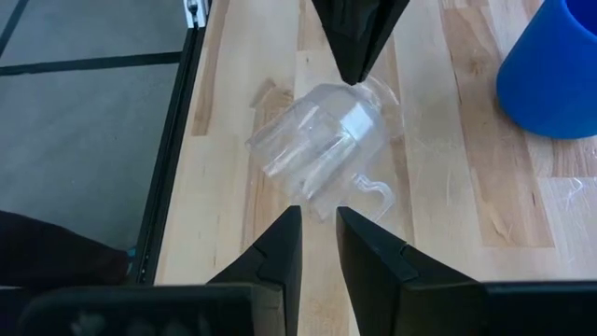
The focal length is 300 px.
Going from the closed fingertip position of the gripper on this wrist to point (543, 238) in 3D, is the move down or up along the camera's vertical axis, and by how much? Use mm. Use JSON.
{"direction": "down", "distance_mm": 28}

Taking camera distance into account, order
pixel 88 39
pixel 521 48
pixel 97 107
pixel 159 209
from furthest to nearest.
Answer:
pixel 88 39 → pixel 97 107 → pixel 159 209 → pixel 521 48

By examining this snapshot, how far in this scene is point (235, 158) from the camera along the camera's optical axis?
0.250m

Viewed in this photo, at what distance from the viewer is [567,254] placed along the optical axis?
191 mm

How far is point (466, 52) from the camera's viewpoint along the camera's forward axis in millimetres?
258

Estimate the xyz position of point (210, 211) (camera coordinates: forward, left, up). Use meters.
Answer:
(0.236, 0.068, -0.034)

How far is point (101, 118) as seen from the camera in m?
1.322

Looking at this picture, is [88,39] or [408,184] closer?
[408,184]

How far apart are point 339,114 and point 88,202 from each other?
4.257 ft

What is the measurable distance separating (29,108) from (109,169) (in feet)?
2.014

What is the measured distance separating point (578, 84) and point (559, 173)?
72 mm

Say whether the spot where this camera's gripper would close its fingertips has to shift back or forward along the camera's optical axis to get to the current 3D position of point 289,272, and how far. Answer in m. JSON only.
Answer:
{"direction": "back", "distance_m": 0.047}

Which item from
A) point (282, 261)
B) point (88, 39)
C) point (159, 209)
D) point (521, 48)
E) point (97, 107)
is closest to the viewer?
point (282, 261)

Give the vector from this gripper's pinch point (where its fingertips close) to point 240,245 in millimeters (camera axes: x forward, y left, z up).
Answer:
(113, 53, -38)

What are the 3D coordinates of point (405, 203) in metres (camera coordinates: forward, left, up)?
(0.217, -0.077, -0.026)

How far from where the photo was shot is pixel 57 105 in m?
1.391

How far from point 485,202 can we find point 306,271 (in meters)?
0.133

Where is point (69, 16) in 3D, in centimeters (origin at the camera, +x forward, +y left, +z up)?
(164.2, 125.0, 82.7)

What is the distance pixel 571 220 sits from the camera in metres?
0.198

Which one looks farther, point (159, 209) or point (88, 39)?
point (88, 39)

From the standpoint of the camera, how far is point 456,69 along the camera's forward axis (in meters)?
0.253

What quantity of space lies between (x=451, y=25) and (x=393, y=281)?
282mm

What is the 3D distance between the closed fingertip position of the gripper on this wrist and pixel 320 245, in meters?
0.112

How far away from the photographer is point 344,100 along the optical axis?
0.186 m

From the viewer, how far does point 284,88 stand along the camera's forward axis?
270mm

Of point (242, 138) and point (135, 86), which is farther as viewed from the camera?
point (135, 86)

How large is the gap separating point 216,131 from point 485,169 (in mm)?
213
